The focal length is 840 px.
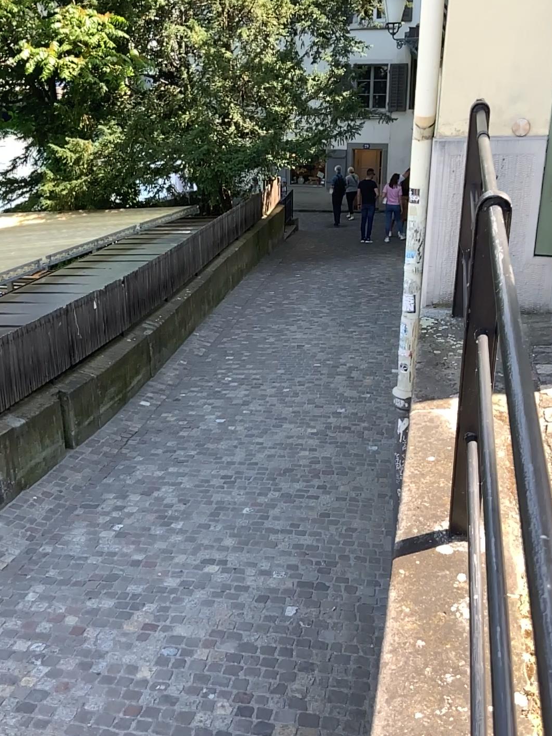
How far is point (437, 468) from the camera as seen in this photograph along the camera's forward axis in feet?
8.82

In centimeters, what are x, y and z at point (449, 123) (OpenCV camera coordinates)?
(77, -109, 381)

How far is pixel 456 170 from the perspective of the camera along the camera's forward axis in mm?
3830

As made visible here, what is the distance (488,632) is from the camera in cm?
116

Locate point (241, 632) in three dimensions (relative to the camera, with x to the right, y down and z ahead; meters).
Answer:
(-0.20, 1.52, 4.74)

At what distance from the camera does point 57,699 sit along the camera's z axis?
4161 mm

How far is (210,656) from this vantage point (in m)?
4.50

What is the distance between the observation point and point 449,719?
1746mm

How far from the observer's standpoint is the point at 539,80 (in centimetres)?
364

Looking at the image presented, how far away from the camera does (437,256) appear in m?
3.94

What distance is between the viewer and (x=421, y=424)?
293 centimetres

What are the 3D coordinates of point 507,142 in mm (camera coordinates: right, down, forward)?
(1010, -980, 3722)

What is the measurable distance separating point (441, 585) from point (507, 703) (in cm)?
111
